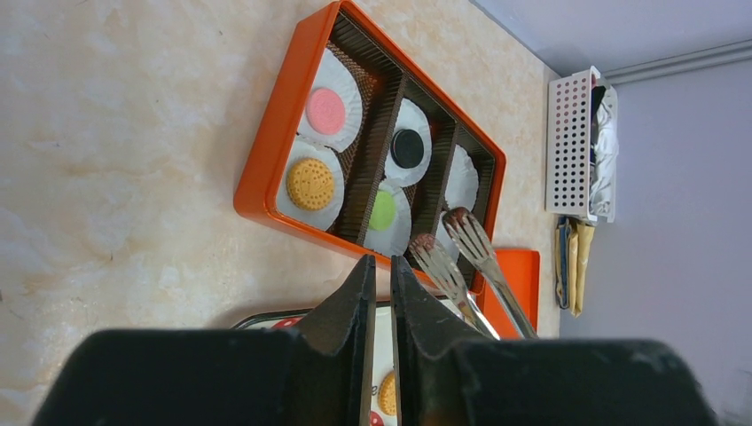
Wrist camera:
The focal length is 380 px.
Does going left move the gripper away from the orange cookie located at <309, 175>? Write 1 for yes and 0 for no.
0
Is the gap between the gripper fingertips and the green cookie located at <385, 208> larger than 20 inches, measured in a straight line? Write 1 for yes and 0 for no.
0
